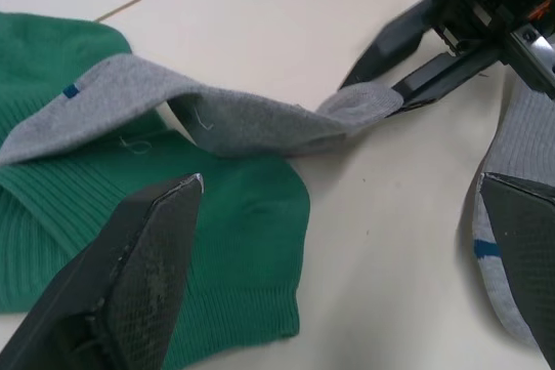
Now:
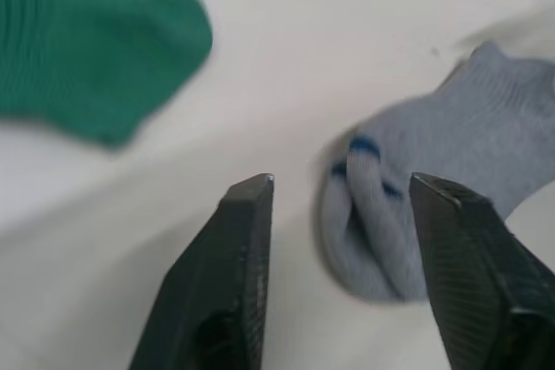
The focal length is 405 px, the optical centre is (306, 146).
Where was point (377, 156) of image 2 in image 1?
hidden
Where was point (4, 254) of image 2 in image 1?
out of view
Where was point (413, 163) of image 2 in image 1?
hidden
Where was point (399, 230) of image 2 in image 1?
out of view
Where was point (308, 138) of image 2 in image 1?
[421, 222]
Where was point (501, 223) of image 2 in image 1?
on the gripper
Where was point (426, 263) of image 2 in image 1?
on the gripper
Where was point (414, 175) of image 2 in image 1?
on the gripper
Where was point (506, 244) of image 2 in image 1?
on the gripper
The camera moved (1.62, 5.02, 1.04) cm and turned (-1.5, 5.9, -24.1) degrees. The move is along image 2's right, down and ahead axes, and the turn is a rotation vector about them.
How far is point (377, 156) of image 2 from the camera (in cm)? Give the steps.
In image 1: hidden, so can't triangulate
Estimated depth ~ 17.2 cm
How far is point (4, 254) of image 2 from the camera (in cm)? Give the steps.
In image 1: out of view, so can't triangulate
Estimated depth ~ 11.9 cm
